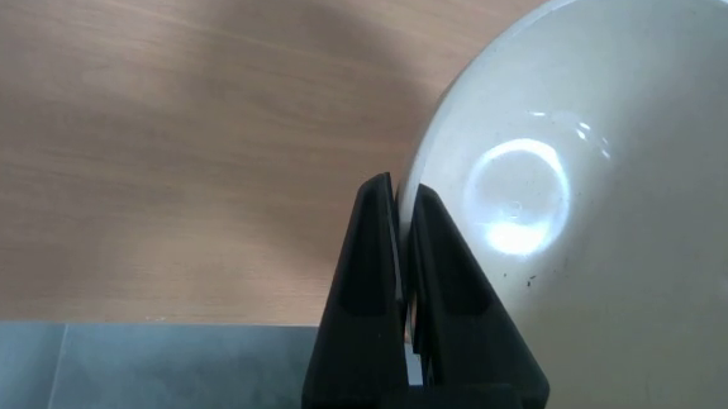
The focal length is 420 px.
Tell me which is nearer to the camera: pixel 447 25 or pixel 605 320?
pixel 605 320

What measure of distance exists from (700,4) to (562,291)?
0.111m

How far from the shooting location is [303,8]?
227 millimetres

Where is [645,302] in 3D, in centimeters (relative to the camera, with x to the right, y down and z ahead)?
(11.3, 3.9, 16.2)

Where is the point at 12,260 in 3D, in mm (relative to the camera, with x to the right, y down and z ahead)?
(-122, 19, 142)

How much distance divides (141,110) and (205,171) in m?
0.037

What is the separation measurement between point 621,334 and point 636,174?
0.066m

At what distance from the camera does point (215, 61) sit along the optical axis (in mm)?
196

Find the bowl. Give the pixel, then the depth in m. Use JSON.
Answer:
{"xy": [598, 207], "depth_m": 0.176}

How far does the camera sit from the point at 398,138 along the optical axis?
226mm

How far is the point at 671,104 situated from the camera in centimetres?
15.0

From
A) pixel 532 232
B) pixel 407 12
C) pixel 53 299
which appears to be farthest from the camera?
pixel 407 12

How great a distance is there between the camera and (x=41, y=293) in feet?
0.467

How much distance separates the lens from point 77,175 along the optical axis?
0.158 meters

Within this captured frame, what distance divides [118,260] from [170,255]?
1.8 centimetres

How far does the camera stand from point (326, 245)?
0.625ft

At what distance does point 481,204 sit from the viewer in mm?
168

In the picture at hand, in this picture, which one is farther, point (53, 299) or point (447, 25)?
point (447, 25)
